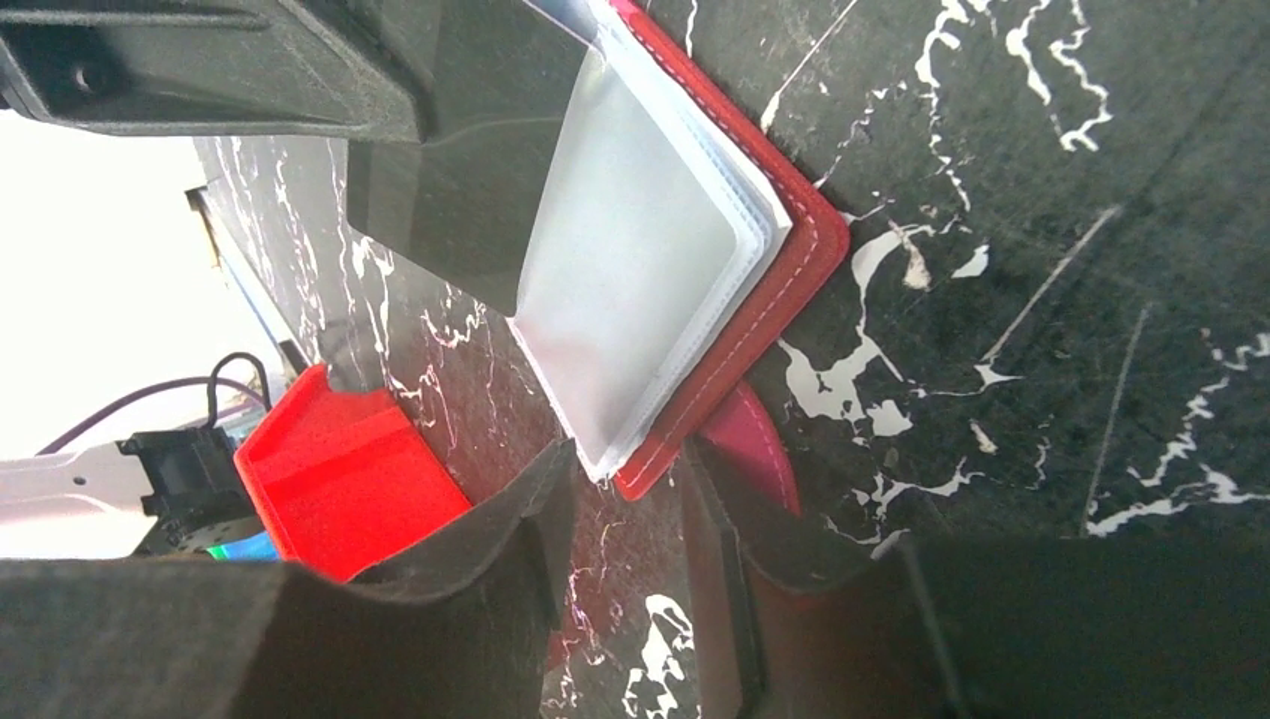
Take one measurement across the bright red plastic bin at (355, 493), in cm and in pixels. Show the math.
Real span ≈ 7.9 cm
Opposite edges: (267, 528), (411, 422)
Span in the image = √((411 − 267)² + (528 − 422)²) = 179 px
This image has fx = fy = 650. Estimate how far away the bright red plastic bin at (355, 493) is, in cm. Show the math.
Distance = focal length × real span ÷ span in the image = 650 × 7.9 ÷ 179 = 28.7 cm
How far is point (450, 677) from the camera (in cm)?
5.8
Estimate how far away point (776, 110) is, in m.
0.102
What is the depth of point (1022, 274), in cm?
8.4
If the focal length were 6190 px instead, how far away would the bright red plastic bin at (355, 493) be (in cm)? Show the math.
Distance = focal length × real span ÷ span in the image = 6190 × 7.9 ÷ 179 = 273.2 cm
